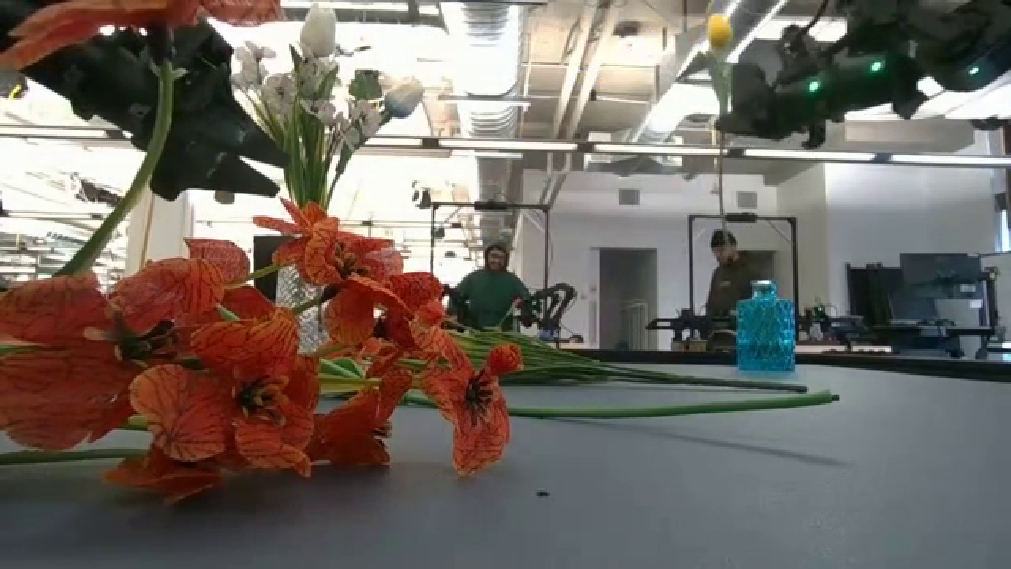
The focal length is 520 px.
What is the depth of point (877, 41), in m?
0.524
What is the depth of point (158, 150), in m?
0.444
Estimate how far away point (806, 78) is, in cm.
56.3
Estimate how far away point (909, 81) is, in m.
0.493
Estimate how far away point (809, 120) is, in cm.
57.4
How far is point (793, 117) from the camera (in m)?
0.579
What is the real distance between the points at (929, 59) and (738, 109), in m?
0.162
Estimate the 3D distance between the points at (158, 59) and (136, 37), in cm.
9.7
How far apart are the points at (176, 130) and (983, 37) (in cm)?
65.1
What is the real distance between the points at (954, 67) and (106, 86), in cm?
68.5
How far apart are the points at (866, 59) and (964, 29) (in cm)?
8.0
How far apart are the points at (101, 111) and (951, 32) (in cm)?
69.1
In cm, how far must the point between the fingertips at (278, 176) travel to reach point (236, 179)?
4.1
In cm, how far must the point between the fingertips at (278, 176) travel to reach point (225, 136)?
5.9
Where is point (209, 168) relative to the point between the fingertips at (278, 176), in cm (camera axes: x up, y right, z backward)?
0.7, -6.0, -0.2
